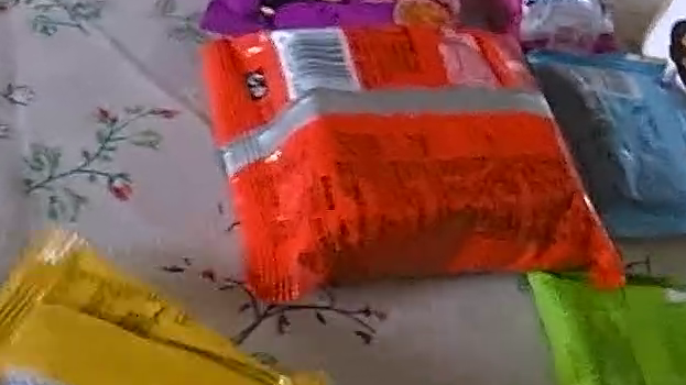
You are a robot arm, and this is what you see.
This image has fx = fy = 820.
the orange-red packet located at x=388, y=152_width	9.4cm
